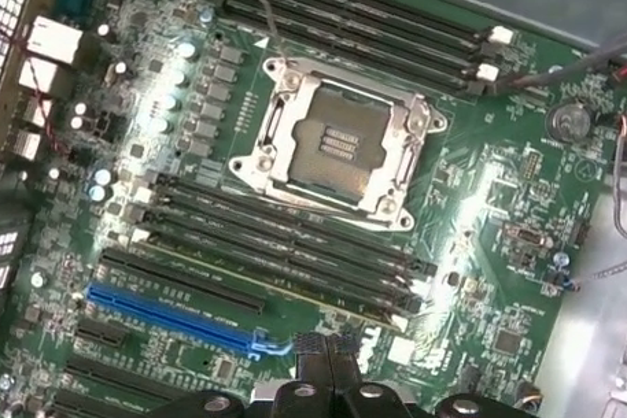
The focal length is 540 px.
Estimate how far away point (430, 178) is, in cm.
29.0
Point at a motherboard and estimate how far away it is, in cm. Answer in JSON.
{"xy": [286, 158], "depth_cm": 28.4}
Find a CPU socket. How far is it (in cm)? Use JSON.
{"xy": [340, 140], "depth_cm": 28.8}
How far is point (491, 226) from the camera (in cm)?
29.1
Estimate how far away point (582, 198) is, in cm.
29.2
